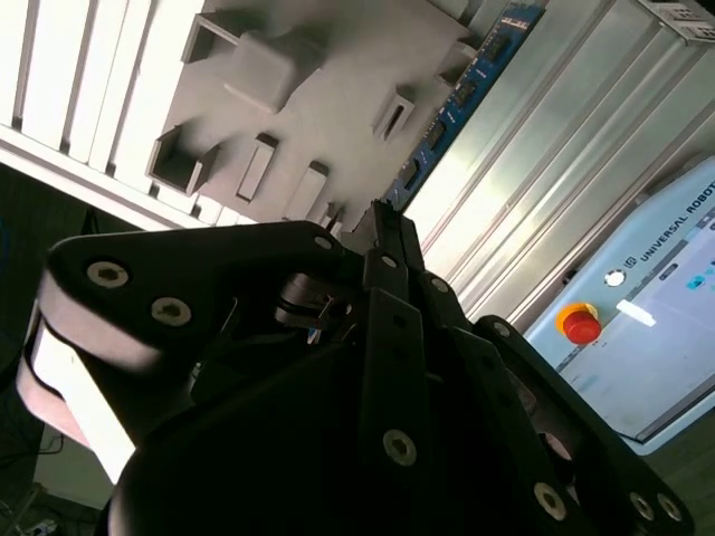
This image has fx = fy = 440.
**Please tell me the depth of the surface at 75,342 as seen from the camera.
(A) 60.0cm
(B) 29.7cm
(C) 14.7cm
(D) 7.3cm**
D

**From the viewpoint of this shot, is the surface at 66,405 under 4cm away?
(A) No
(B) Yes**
A

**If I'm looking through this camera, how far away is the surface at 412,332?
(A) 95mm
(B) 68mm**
A

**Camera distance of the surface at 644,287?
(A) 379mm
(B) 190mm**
A

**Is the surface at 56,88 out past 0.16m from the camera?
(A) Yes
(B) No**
A

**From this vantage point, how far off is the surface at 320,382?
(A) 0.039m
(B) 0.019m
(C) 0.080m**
C

